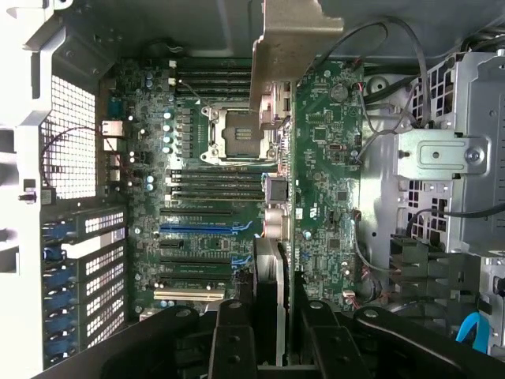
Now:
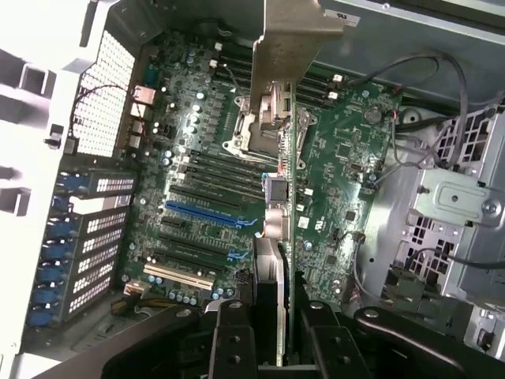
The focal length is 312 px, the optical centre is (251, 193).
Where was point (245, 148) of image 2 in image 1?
[223, 155]
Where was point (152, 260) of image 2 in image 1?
[160, 286]
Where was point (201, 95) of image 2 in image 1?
[168, 115]
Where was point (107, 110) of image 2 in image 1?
[79, 151]
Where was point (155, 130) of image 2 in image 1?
[132, 160]
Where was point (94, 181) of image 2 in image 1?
[81, 223]
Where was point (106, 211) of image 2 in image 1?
[103, 248]
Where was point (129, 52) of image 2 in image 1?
[87, 91]
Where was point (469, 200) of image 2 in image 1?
[451, 153]
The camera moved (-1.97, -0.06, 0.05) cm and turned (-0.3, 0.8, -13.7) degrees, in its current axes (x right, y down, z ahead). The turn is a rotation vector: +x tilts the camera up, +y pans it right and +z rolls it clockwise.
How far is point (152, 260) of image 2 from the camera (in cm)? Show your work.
In image 1: (160, 286)
Lens distortion: small
With the camera's turn undone = (160, 286) rotated by (0.3, -0.8, 13.7) degrees = (136, 260)
Disparity in x = 136 - 152 = -16 px
Pixels from centre = 136 - 251 = -115 px
Depth = (focal length * move right - pixels from centre * move ahead) / disparity = (312 * (-1.97) - (-115) * 0.05) / (-16) = (-614.64 - (-5.75)) / (-16) = -608.89 / (-16) = 38.1 cm
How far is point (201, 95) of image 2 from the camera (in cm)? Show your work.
In image 1: (168, 115)
Lens distortion: small
With the camera's turn undone = (168, 115) rotated by (0.3, -0.8, 13.7) degrees = (184, 95)
Disparity in x = 184 - 201 = -17 px
Pixels from centre = 184 - 251 = -67 px
Depth = (focal length * move right - pixels from centre * move ahead) / disparity = (312 * (-1.97) - (-67) * 0.05) / (-17) = (-614.64 - (-3.35)) / (-17) = -611.29 / (-17) = 36.0 cm
